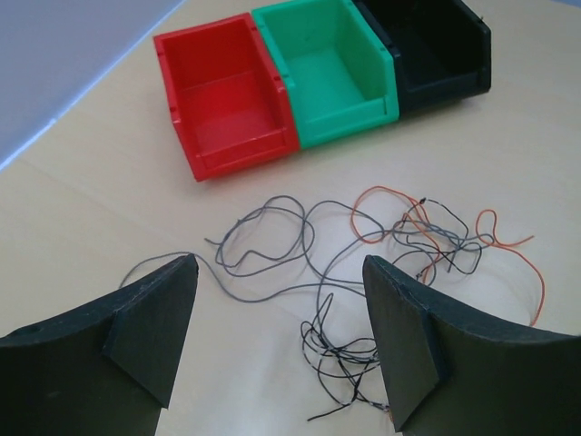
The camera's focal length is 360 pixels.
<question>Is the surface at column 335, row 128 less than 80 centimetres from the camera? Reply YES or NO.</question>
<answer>YES</answer>
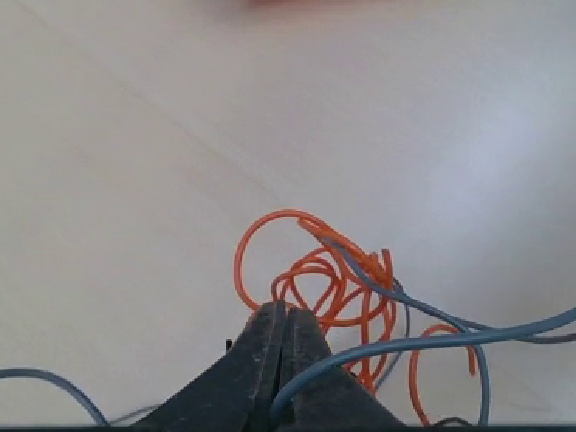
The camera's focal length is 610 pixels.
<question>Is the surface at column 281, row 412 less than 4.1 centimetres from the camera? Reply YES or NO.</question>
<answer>NO</answer>
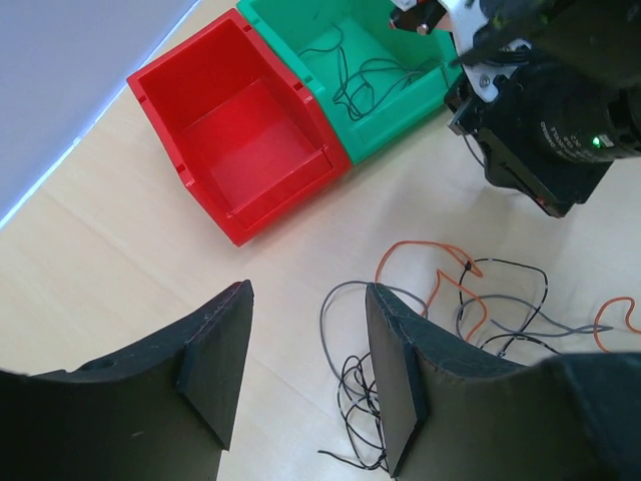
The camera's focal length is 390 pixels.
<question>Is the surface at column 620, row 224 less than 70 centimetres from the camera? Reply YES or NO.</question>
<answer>YES</answer>
